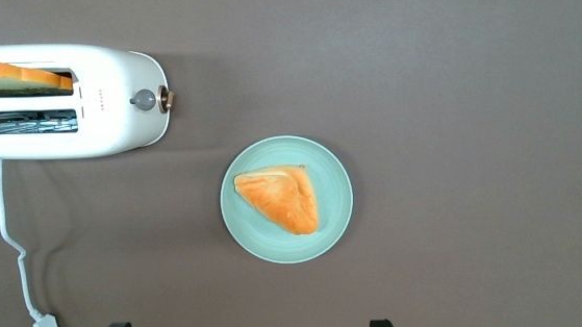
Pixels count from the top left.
- lateral and vertical TCP move to the toaster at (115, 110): 0.177m to the left, 0.092m up
- the toaster forward offset from the fingertips along the gripper's axis: 0.305m
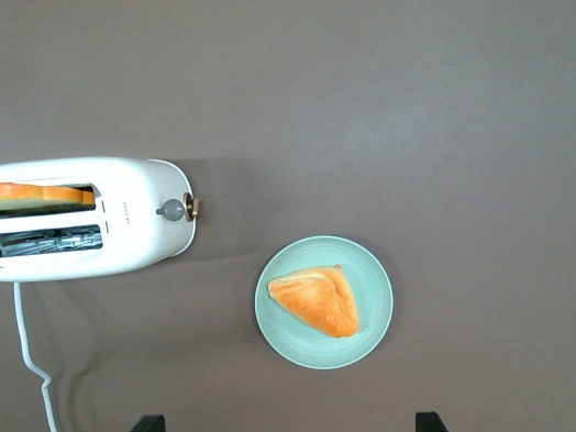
- lateral and vertical TCP move to the toaster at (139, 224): 0.186m to the left, 0.058m up
- the toaster forward offset from the fingertips along the gripper's axis: 0.303m
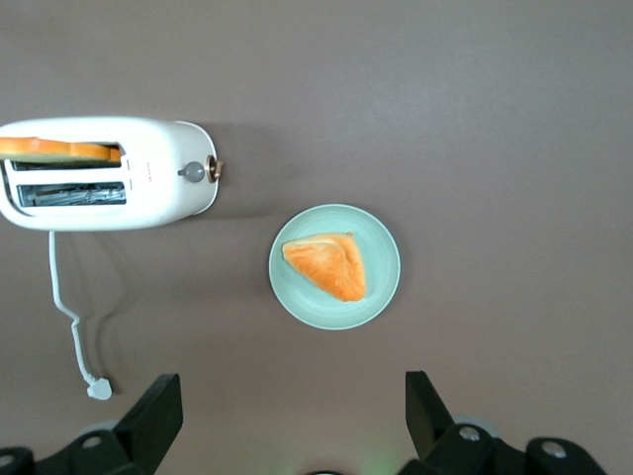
- lateral and vertical TCP move to the toaster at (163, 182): 0.167m to the left, 0.080m up
- the toaster forward offset from the fingertips along the gripper's axis: 0.280m
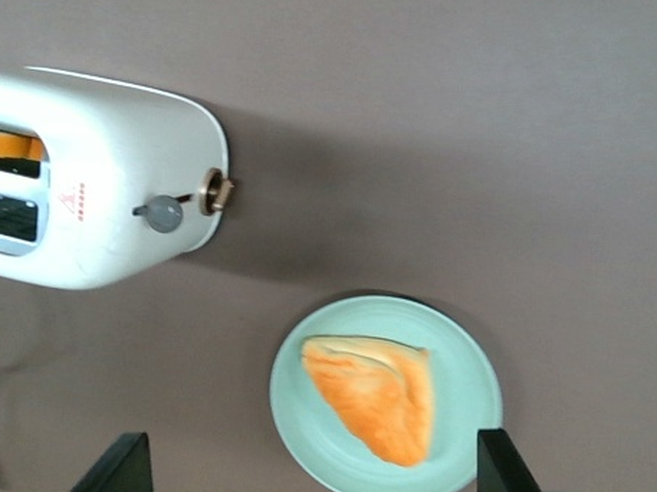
- lateral and vertical TCP move to the toaster: 0.134m to the left, 0.059m up
- the toaster forward offset from the fingertips along the gripper's axis: 0.189m
